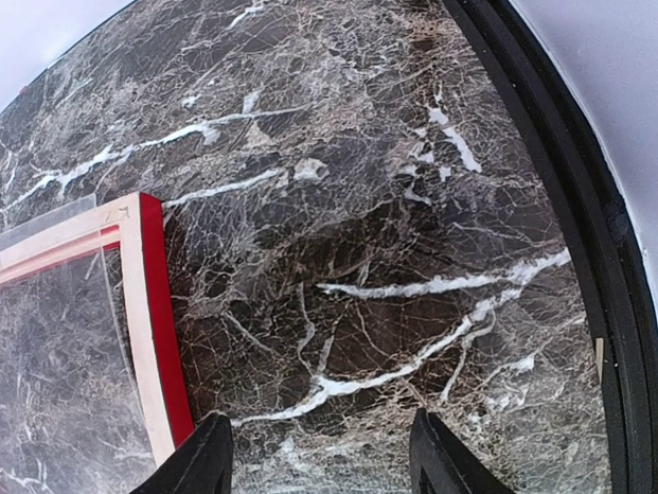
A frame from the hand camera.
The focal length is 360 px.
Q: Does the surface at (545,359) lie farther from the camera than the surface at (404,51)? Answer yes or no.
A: No.
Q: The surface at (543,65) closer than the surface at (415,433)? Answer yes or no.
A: No.
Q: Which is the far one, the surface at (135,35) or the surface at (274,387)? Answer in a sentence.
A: Comparing how far the surface at (135,35) and the surface at (274,387) are from the camera, the farther is the surface at (135,35).
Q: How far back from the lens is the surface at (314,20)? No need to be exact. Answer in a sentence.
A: The distance from the camera to the surface at (314,20) is 19 centimeters.
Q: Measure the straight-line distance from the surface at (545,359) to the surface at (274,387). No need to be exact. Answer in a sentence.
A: distance from the surface at (545,359) to the surface at (274,387) is roughly 13 centimeters
